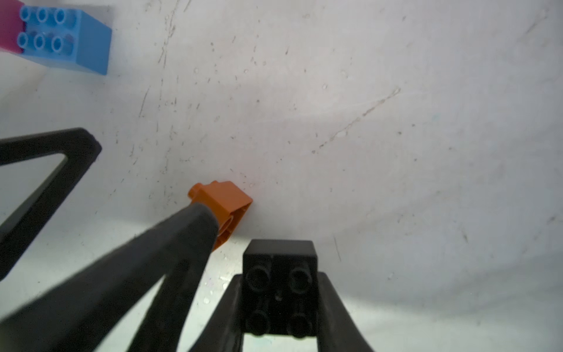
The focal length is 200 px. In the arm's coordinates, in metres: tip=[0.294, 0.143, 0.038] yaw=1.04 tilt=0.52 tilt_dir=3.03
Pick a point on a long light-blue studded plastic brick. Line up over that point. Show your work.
Long light-blue studded plastic brick: at (65, 39)
Where the gripper would land: (279, 284)
Offset right in the picture ~ -0.138 m
Offset up in the picture ~ 0.128 m
Picture right, in the arm's axes = (cos(yaw), sin(yaw)) = (cos(1.04), sin(1.04)) = (0.506, 0.862)
Picture up, in the arm's axes = (-sin(yaw), cos(yaw)) = (-0.862, 0.506)
Move = offset right * picture right + offset up * picture up = -0.138 * (0.506, 0.862) + 0.128 * (-0.862, 0.506) = (-0.180, -0.054) m
Target = tip + move = (0.294, 0.143) + (-0.180, -0.054) = (0.114, 0.089) m
Length of the move = sqrt((-0.180)**2 + (-0.054)**2) = 0.188 m
Lined up to begin with (within 0.02 m)? 0.188 >= 0.02, so no
